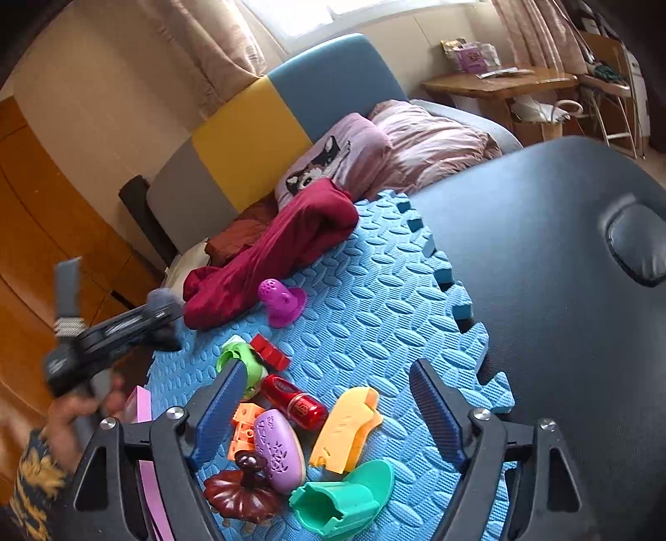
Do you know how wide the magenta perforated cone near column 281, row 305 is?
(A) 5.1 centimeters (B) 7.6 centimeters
A
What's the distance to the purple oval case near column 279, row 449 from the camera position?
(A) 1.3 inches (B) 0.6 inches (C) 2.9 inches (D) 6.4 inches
D
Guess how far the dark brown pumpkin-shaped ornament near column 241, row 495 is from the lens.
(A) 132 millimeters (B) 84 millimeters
A
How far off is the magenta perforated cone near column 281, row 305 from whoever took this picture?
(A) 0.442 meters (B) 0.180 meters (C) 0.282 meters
C
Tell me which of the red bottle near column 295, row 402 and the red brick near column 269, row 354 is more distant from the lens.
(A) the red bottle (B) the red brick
B
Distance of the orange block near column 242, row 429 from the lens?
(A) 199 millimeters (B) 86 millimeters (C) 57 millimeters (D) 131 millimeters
A
